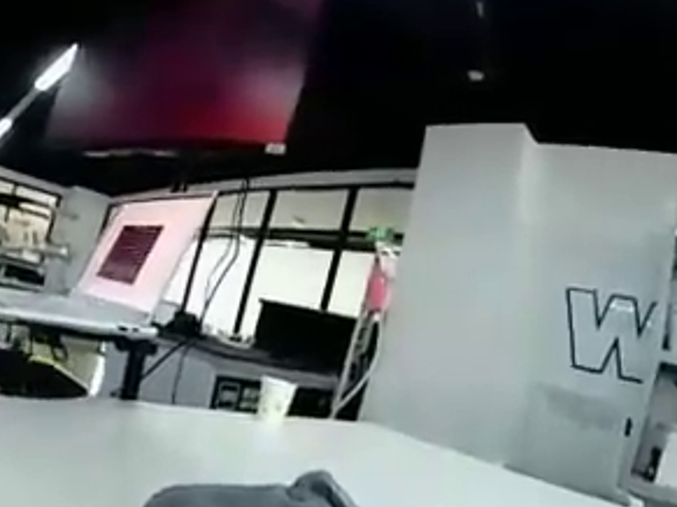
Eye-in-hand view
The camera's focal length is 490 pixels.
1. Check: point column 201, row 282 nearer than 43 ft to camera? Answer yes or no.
Yes.
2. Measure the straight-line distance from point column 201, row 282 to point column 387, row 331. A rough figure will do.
10 ft.
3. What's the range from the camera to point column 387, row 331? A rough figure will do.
10 ft.
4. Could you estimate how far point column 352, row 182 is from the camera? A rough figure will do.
15 ft.
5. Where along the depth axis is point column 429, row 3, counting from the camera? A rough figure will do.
8 ft.
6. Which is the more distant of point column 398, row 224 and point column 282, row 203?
Point column 282, row 203.
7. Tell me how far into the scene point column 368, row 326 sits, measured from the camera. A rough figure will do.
10 ft.
